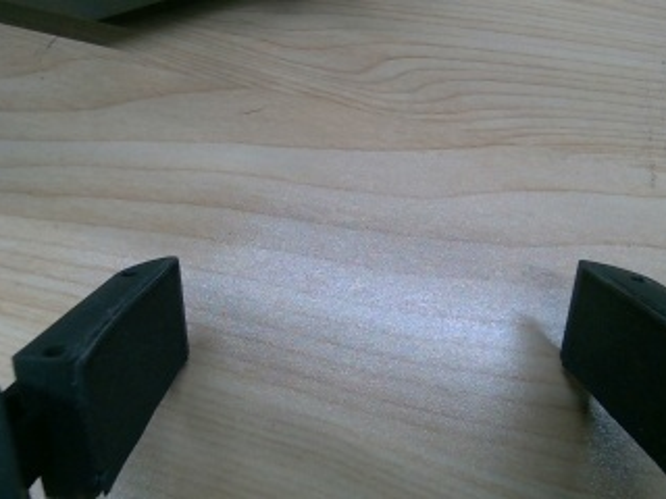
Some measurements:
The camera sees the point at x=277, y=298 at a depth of 65 millimetres.
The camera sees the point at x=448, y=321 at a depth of 64 millimetres.
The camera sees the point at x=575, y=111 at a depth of 85 millimetres.
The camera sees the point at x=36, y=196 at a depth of 73 millimetres.
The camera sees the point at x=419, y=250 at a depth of 70 millimetres.
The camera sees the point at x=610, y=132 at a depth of 82 millimetres.
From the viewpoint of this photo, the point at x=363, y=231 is 71 millimetres away.
